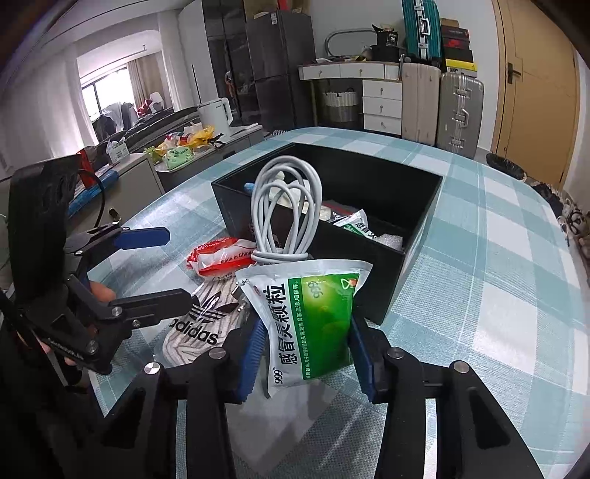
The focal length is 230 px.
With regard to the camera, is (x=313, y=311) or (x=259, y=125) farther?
(x=259, y=125)

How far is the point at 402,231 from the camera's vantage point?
8.57 inches

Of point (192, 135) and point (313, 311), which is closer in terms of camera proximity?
point (313, 311)

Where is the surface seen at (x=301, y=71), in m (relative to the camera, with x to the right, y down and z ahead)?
(-0.040, -1.724, 1.605)

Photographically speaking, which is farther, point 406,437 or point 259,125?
point 259,125

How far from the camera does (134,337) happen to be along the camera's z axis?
15.6 centimetres

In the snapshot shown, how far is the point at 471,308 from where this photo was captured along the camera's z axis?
150mm

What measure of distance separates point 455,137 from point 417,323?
1.778 meters

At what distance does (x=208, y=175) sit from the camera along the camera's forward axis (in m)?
0.391

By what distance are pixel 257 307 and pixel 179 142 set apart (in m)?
1.094

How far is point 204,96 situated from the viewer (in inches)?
95.07

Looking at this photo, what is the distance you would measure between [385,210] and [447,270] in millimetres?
88

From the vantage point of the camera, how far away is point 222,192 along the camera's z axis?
18.2cm

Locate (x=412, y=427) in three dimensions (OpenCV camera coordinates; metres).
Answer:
(0.029, 0.047, 0.043)

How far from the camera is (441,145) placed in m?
1.388

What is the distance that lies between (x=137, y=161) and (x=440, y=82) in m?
1.879

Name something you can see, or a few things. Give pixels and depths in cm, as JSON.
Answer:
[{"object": "box", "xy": [417, 236], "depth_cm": 12.1}, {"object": "green sachet", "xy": [313, 317], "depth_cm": 10.4}, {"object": "table", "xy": [498, 295], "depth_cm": 15.1}]

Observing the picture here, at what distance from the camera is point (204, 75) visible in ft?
6.983
